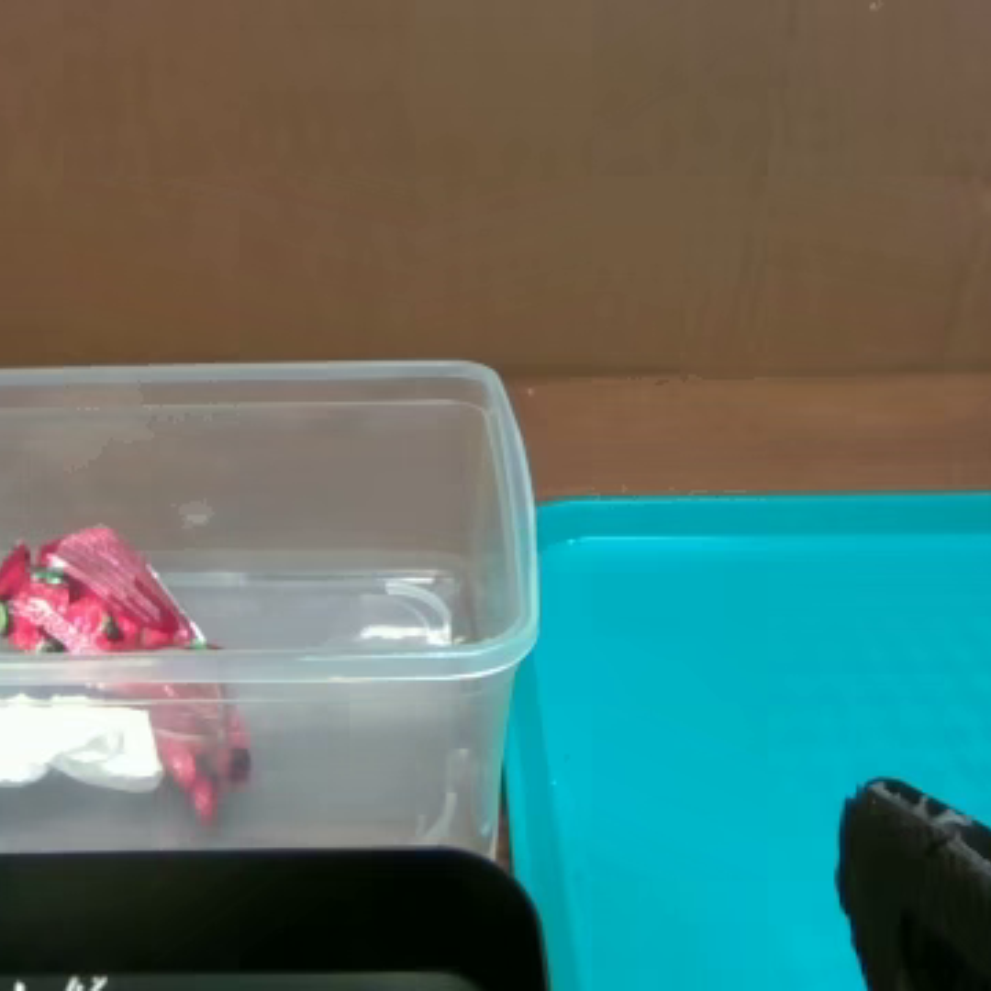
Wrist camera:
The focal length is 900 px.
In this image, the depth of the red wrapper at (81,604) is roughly 33.8 centimetres.
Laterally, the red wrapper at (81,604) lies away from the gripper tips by 12.9 centimetres to the left.
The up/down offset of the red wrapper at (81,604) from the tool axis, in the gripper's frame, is 11.3 centimetres down.
